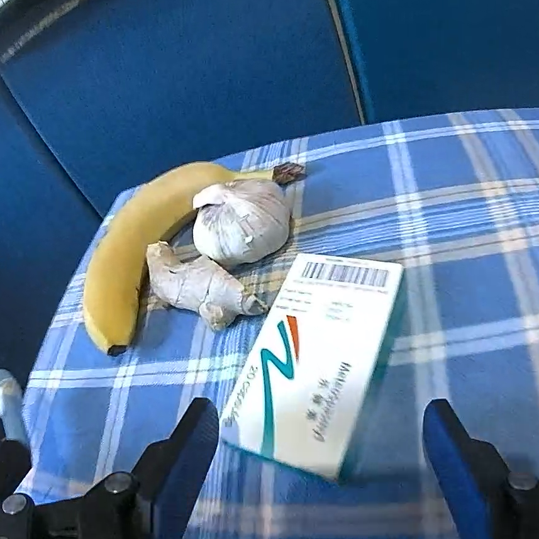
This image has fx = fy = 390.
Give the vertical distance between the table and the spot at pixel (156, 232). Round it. 2 centimetres
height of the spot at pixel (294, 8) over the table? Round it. 7 centimetres
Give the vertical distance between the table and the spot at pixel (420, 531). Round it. 0 centimetres
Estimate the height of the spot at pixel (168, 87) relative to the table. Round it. 4 centimetres
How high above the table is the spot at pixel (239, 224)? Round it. 3 centimetres
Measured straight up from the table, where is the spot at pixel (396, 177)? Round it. 0 centimetres
